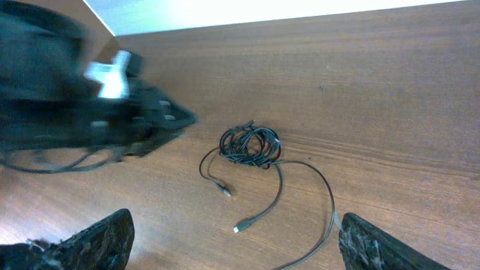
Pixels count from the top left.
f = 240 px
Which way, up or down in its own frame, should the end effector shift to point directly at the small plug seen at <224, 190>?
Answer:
Down.
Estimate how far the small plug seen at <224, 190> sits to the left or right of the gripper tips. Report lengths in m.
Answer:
0.027 m to the left.
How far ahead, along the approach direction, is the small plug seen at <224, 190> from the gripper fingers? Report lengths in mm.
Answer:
302 mm.
